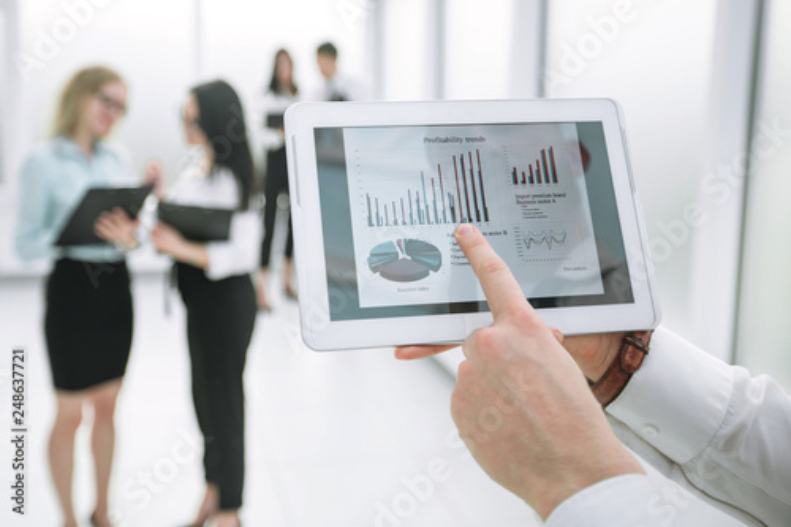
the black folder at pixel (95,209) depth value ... 3.2 meters.
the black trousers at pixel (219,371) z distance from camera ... 3.3 meters.
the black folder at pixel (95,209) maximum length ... 0.4 meters.
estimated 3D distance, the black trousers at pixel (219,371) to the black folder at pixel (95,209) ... 0.7 meters.
